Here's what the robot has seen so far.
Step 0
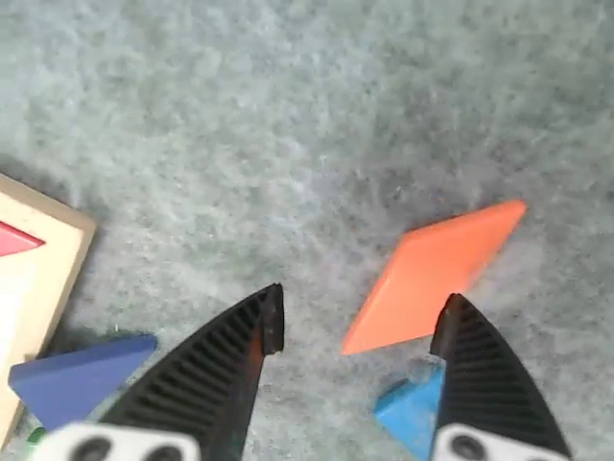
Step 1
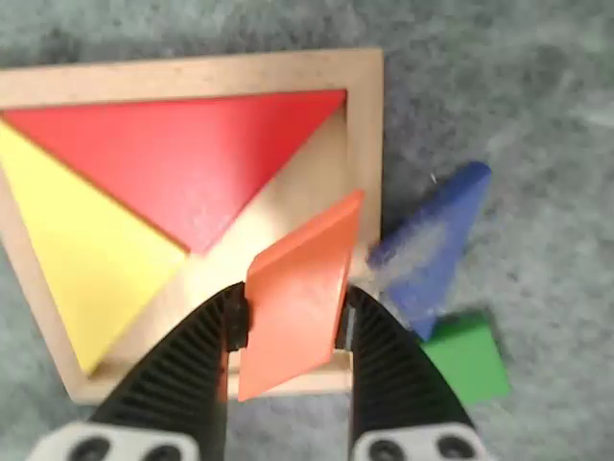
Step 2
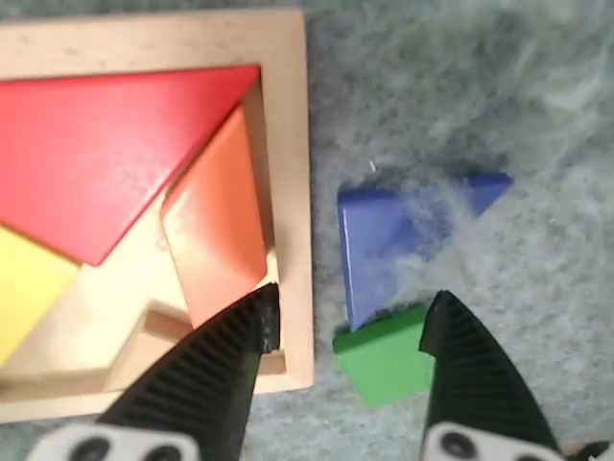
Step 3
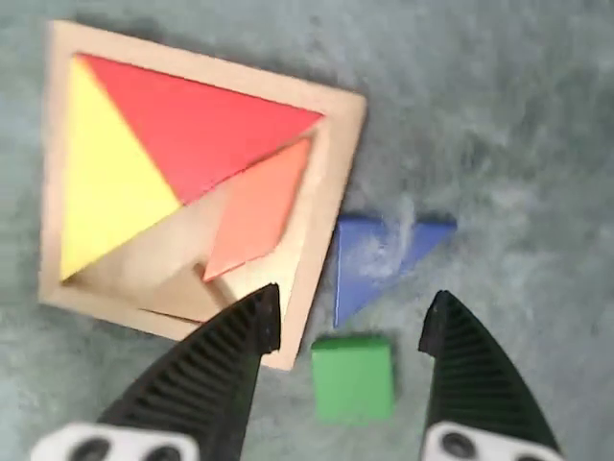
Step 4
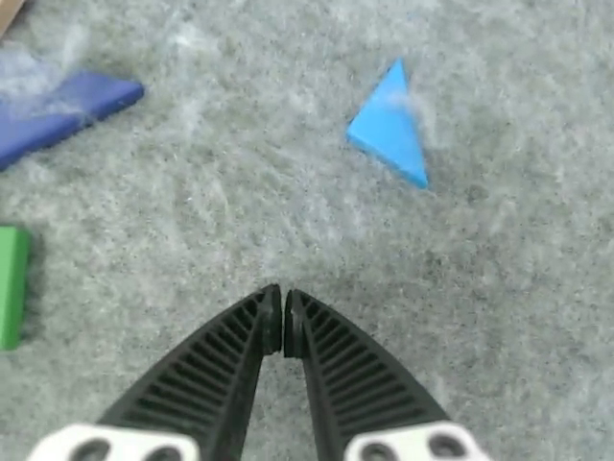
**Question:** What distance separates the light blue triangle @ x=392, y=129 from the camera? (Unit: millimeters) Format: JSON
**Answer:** {"estimate_mm": 160}

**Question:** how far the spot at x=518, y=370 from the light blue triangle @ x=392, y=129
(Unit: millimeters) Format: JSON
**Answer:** {"estimate_mm": 101}

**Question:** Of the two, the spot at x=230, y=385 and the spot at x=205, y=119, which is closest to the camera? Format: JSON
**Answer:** {"estimate": "spot at x=230, y=385"}

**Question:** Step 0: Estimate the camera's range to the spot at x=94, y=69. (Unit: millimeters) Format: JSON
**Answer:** {"estimate_mm": 123}

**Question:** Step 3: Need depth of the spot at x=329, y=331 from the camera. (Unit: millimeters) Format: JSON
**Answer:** {"estimate_mm": 206}

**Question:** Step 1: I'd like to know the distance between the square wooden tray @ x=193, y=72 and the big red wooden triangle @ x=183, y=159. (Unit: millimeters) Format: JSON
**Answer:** {"estimate_mm": 26}

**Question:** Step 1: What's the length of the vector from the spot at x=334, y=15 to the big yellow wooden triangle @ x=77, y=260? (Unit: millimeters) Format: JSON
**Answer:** {"estimate_mm": 116}

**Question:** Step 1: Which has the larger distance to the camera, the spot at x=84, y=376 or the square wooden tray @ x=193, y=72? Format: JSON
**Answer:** {"estimate": "spot at x=84, y=376"}

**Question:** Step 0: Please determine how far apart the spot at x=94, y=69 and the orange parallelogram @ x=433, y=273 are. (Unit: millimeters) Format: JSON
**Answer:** {"estimate_mm": 119}

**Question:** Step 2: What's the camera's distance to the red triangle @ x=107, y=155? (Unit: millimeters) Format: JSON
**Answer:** {"estimate_mm": 103}

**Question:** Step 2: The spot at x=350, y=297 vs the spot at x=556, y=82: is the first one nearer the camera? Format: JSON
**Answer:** {"estimate": false}

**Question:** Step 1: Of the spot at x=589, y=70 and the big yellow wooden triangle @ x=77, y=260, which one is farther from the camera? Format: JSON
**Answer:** {"estimate": "big yellow wooden triangle @ x=77, y=260"}

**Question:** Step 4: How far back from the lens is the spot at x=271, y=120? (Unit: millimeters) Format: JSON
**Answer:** {"estimate_mm": 158}

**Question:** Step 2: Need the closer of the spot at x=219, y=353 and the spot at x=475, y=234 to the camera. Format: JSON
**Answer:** {"estimate": "spot at x=219, y=353"}

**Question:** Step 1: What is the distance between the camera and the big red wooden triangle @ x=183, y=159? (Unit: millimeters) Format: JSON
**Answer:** {"estimate_mm": 133}

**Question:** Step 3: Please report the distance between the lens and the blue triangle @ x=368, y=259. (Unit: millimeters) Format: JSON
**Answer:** {"estimate_mm": 188}

